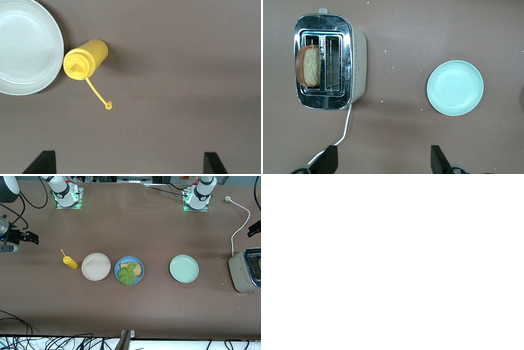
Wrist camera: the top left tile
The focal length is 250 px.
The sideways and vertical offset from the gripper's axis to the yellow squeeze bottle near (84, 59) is 3.1 inches left and 1.8 inches up.
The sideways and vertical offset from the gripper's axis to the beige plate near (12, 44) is 10.1 inches left and 2.5 inches up.
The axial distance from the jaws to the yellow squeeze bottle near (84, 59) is 8.1 inches.
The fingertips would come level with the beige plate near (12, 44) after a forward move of 13.7 inches.
